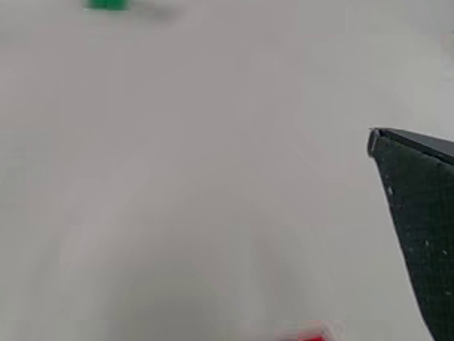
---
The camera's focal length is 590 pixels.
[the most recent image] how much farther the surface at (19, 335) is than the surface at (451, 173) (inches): 4.8
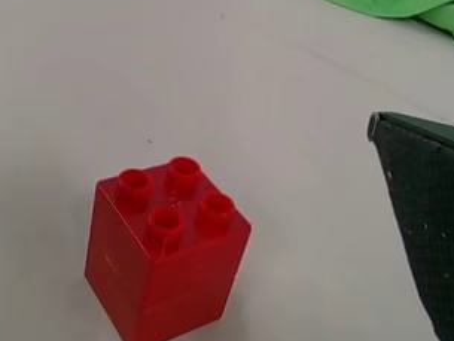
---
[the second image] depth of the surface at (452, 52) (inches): 15.2
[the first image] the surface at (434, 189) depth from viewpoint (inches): 3.5
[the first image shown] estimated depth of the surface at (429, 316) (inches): 3.6
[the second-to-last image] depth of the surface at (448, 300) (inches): 3.4
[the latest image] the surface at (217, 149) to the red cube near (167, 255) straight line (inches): 4.2
